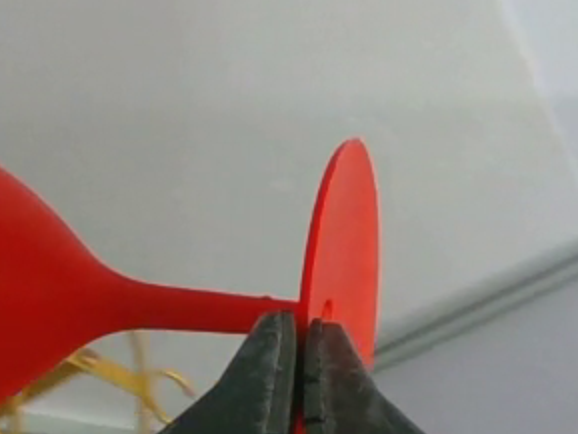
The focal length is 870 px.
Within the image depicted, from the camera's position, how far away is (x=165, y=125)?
0.56 meters

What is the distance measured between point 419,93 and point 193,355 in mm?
415

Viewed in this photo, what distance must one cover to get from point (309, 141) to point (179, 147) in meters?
0.10

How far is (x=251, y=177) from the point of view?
25.35 inches

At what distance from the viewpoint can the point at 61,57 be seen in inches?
18.76

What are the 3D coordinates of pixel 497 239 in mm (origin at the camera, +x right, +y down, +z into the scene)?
(216, 23, 892)

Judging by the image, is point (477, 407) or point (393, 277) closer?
point (393, 277)

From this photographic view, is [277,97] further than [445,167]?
No

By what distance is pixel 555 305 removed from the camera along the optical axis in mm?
983

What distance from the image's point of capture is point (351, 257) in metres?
0.17

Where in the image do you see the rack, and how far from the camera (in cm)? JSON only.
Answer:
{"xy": [103, 369], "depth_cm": 86.1}

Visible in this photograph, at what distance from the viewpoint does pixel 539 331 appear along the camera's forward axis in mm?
981

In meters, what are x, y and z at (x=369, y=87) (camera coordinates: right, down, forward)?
(0.055, -0.089, 0.594)

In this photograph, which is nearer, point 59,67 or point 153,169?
point 59,67

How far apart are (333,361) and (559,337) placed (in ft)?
3.00

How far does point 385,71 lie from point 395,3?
6.5cm

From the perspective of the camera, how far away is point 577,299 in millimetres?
975

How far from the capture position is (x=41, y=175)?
560mm
